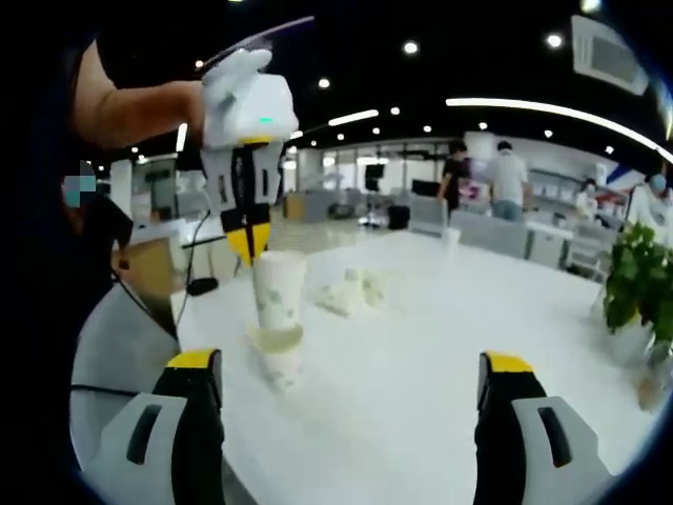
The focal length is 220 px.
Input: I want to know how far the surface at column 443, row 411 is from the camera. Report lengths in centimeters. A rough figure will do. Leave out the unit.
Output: 23
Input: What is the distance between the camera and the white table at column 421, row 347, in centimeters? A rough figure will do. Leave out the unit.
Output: 37
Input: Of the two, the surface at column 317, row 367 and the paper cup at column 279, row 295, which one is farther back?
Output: surface at column 317, row 367
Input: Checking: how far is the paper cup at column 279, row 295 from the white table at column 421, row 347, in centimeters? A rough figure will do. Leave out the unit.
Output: 28
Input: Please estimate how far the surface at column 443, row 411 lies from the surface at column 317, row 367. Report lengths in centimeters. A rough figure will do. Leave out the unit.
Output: 21
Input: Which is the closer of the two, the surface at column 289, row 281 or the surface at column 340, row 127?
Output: surface at column 289, row 281
